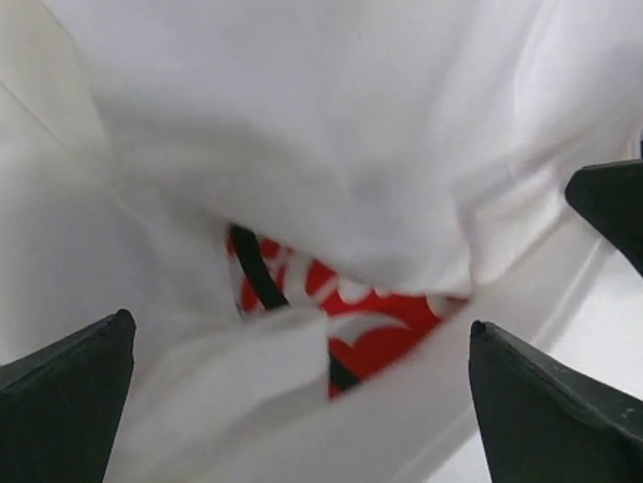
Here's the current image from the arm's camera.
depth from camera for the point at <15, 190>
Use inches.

Depth: 6.2 inches.

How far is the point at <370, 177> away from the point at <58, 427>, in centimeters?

Around 12.7 centimeters, point to point.

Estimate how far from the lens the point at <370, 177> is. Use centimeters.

That's 20.0 centimeters.

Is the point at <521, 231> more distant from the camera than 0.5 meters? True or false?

false

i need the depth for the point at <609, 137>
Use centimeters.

Roughly 24.9 centimeters.

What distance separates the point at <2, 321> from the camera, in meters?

Roughly 0.162 meters from the viewpoint.

